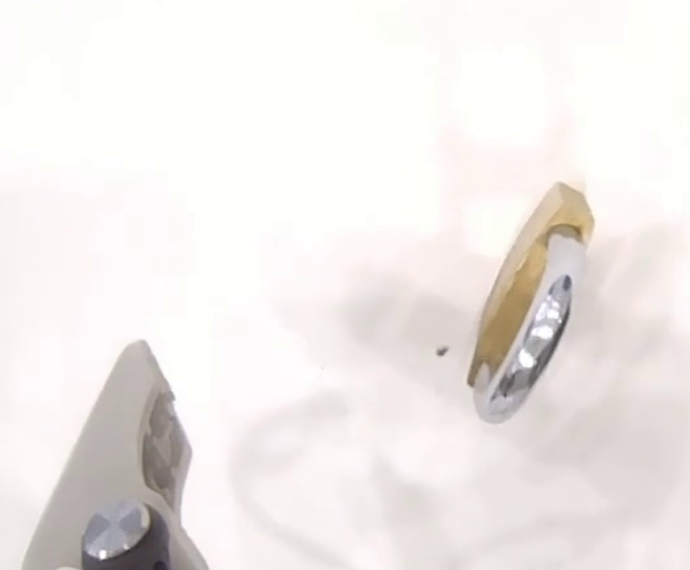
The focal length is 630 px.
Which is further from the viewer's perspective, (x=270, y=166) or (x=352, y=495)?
(x=352, y=495)

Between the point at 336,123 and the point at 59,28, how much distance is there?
0.075m

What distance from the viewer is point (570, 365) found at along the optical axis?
16.8 centimetres

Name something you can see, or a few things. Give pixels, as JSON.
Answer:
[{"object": "brass padlock", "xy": [530, 296]}]

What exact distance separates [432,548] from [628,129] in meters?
0.140

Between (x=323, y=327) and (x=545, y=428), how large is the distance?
7.0cm

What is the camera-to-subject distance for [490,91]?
0.504ft

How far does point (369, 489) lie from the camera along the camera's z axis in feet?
0.650

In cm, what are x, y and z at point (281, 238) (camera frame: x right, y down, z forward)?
(-1.7, -1.3, 18.1)

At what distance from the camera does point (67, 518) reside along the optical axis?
0.097 m

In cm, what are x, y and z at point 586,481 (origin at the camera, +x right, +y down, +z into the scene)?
(7.0, 5.8, 17.7)

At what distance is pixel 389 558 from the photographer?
204mm

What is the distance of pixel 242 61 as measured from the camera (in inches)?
6.66

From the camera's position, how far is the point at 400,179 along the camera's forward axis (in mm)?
166

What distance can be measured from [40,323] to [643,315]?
17.6 cm

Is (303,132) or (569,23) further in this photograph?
(303,132)

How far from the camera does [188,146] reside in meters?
0.180
